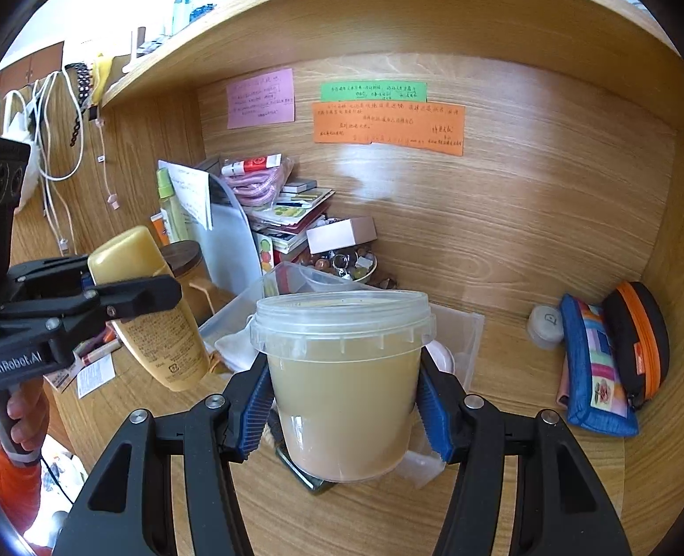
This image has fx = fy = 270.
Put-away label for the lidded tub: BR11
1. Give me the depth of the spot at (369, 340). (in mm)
70
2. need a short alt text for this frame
A black gripper holds a lidded plastic tub over a cluttered wooden desk.
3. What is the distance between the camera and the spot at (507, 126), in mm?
238
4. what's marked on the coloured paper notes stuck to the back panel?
Handwriting in dark ink
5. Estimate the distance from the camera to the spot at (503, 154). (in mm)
260
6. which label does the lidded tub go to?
The lidded tub goes to BR11.
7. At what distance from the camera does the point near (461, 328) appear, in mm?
265
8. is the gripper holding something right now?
Yes, it is.
